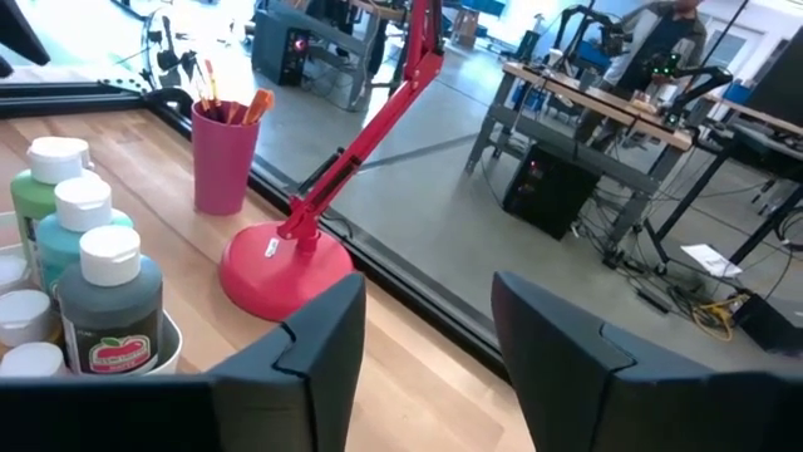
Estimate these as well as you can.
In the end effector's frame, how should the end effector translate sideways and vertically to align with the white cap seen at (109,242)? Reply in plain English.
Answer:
Move the gripper 16.4 centimeters left and 3.0 centimeters down.
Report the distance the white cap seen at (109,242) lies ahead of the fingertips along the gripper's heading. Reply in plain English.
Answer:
I'd say 10.1 centimeters.
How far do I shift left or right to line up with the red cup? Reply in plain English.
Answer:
Roughly 21.4 centimeters left.
